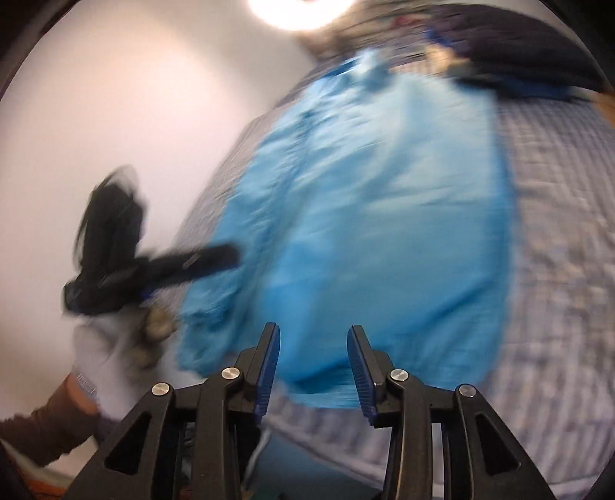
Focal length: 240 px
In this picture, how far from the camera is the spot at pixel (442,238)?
The spot at pixel (442,238) lies at roughly 175 mm from the camera.
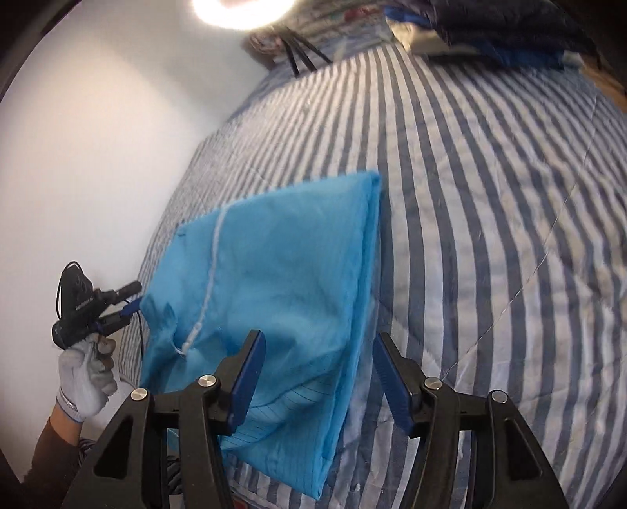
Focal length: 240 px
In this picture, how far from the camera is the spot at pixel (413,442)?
The spot at pixel (413,442) lies at roughly 100 mm from the camera.
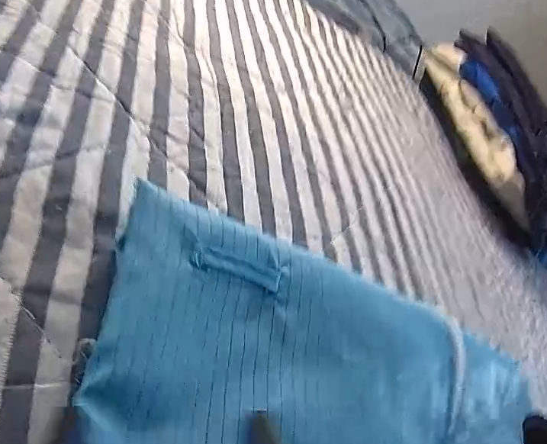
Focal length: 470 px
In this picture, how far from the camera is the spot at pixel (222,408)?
The spot at pixel (222,408) lies at roughly 146 mm from the camera.
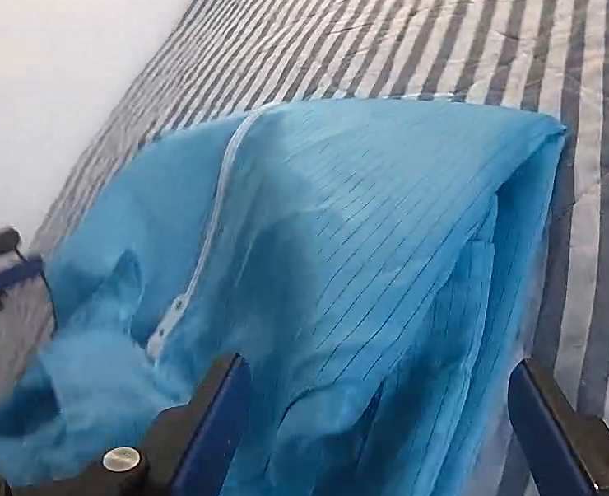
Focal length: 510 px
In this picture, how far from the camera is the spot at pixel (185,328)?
The spot at pixel (185,328) lies at roughly 254 mm from the camera.
